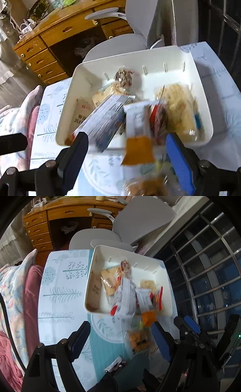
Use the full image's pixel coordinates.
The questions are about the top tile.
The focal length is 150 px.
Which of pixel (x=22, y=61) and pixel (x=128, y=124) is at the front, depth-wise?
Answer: pixel (x=128, y=124)
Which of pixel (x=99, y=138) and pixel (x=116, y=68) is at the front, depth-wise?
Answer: pixel (x=99, y=138)
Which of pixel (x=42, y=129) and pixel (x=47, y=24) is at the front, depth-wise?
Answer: pixel (x=42, y=129)
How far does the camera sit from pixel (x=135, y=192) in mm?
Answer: 235 millimetres
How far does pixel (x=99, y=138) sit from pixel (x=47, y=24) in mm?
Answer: 1170 millimetres
